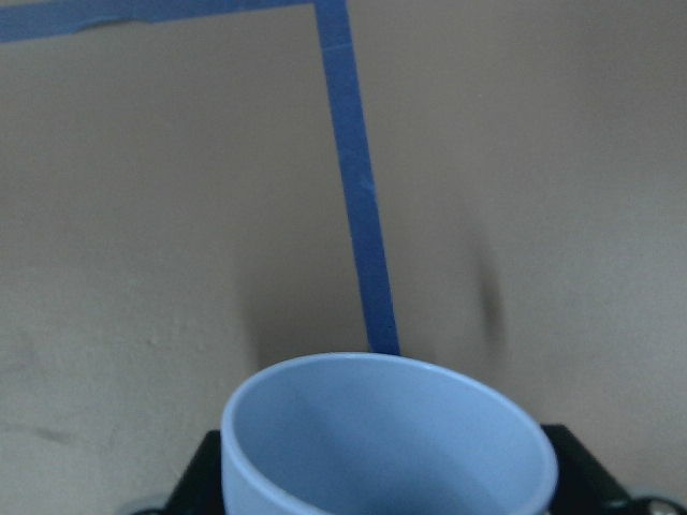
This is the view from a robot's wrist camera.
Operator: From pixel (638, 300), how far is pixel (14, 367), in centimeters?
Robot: 20.5 cm
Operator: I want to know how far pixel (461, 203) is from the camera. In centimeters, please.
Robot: 16.1 cm
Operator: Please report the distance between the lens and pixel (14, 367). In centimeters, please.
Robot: 15.4 cm
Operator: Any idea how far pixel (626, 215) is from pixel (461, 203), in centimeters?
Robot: 5.7 cm
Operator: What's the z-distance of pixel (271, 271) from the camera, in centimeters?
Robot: 15.8 cm
